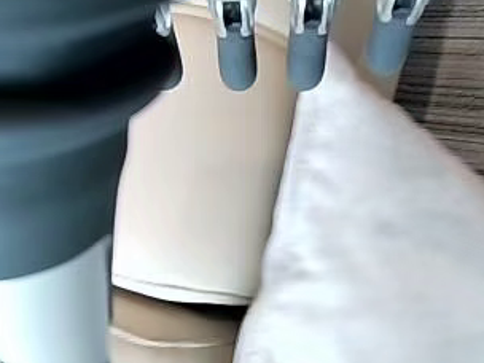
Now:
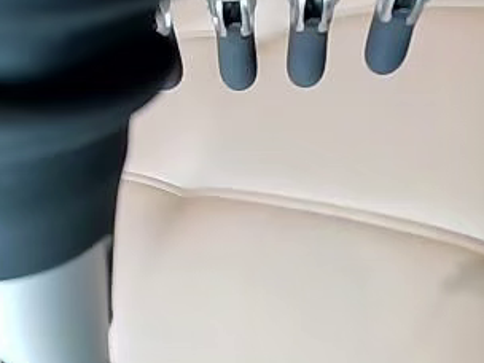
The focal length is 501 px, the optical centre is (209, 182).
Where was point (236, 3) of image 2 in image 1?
on the gripper
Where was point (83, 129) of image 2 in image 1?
on the gripper
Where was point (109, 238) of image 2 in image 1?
on the gripper
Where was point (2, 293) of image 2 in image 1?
on the gripper
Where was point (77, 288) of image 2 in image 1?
on the gripper
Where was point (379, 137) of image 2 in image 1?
out of view
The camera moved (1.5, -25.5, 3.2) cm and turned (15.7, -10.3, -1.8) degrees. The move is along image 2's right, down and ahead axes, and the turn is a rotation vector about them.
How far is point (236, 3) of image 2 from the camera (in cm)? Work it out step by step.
Match in image 1: it moves with the camera, so can't triangulate
Estimated depth: about 15.5 cm
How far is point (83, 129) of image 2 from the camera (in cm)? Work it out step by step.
Match in image 1: it moves with the camera, so can't triangulate
Estimated depth: about 6.0 cm
